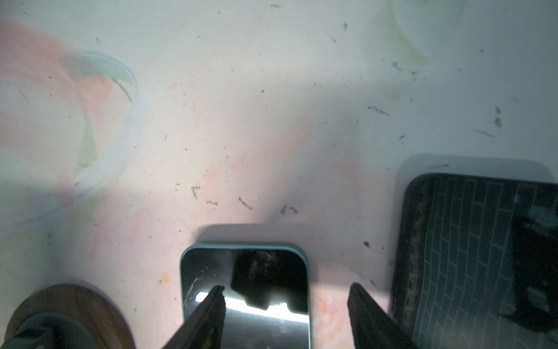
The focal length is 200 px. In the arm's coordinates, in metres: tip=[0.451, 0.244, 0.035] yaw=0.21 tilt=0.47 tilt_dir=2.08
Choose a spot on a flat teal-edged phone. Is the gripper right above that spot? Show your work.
Flat teal-edged phone: pixel (265, 320)
Where the gripper would land: (284, 284)
Offset right in the image ≈ -0.011 m
Offset up in the image ≈ -0.021 m
Image right, in the arm's axes = (cos(yaw), sin(yaw)) = (cos(0.21), sin(0.21)) = (0.978, 0.208)
Image up, in the arm's axes = (-sin(yaw), cos(yaw)) = (-0.208, 0.978)
Move = offset right · image right + offset up · image up = -0.011 · (0.978, 0.208) + (-0.021) · (-0.208, 0.978) = (-0.006, -0.023) m
Target = tip + move = (0.451, 0.244) + (-0.006, -0.023) = (0.445, 0.221) m
Length of the move = √((-0.006)² + (-0.023)²) = 0.024 m
Lined up (within 0.02 m)? 0.024 ≥ 0.02, so no
